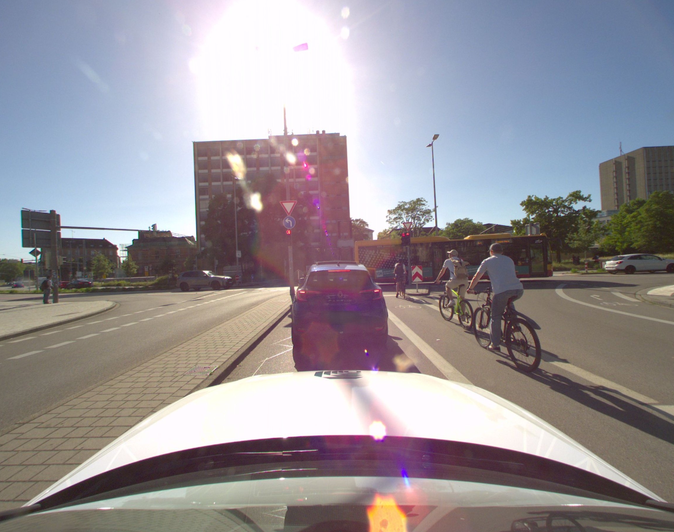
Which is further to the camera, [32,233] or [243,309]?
[32,233]

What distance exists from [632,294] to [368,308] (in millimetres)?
12546

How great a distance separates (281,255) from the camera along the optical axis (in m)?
51.6

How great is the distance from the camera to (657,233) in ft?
151

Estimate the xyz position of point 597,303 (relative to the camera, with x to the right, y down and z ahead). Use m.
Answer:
(8.79, 1.24, 9.81)

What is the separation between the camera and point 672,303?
28.8 ft

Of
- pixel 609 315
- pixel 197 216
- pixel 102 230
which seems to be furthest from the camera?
pixel 197 216

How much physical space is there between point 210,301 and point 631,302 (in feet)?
54.3

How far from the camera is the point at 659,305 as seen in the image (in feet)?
29.7

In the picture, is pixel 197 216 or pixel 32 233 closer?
pixel 32 233

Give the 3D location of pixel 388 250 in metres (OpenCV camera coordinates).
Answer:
(3.87, -1.16, 21.79)

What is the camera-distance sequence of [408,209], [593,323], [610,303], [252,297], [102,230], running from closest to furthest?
[593,323] → [610,303] → [252,297] → [102,230] → [408,209]

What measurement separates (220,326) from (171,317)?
12.9 feet

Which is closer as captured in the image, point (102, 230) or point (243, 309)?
point (243, 309)

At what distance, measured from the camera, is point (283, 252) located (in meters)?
51.5

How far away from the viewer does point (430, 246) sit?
18687 millimetres

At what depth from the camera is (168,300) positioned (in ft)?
53.6

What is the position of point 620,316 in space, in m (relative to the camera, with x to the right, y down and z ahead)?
(7.41, 1.30, 7.59)

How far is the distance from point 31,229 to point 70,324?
1476 centimetres

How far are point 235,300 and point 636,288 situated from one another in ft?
58.3

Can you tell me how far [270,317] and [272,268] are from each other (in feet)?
149

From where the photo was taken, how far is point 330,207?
79.7 meters

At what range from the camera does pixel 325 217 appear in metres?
79.6
